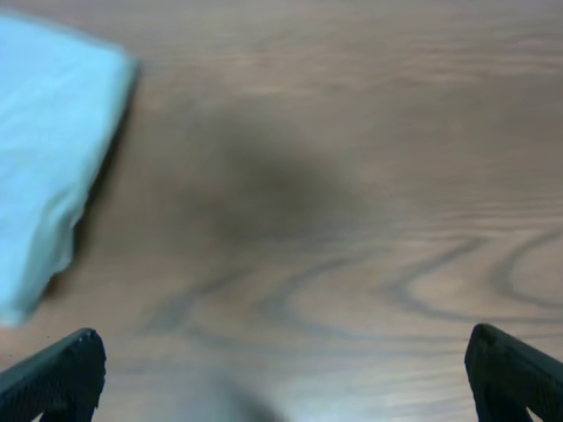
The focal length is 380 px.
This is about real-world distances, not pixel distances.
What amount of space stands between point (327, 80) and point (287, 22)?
94 mm

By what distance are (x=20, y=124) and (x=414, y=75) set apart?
15.46 inches

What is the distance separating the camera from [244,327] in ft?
1.077

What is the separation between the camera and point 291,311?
0.334 meters

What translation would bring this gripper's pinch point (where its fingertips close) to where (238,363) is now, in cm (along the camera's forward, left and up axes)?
(22.3, 3.4, -9.5)

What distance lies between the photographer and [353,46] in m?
0.439

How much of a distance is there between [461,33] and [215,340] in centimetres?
43.8

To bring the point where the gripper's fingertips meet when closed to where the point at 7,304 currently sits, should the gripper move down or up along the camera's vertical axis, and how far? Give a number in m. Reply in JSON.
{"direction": "down", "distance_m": 0.029}

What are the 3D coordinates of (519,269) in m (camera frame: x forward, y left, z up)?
(0.352, -0.219, -0.054)

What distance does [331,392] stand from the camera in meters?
0.312

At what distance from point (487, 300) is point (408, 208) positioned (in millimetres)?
107

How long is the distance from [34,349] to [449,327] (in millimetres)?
357

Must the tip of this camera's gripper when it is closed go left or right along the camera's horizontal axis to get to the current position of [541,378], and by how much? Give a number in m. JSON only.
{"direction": "right", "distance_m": 0.048}

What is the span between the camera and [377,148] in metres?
0.392

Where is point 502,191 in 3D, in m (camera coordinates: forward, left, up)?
(0.378, -0.220, 0.019)

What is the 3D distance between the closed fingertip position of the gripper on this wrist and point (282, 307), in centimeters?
24.5

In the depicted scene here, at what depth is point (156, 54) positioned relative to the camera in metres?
0.428

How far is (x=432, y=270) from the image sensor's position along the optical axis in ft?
1.146

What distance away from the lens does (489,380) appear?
0.074 m

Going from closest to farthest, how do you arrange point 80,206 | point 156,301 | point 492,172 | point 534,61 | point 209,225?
point 80,206 → point 156,301 → point 209,225 → point 492,172 → point 534,61

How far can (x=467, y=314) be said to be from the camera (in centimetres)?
33.6

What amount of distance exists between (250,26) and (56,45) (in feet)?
0.680

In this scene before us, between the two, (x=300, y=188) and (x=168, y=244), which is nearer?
(x=168, y=244)

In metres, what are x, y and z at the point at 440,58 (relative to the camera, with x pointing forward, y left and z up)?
(0.436, -0.182, 0.176)

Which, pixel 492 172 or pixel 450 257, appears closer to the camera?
pixel 450 257

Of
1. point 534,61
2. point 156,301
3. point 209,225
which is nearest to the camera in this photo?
point 156,301
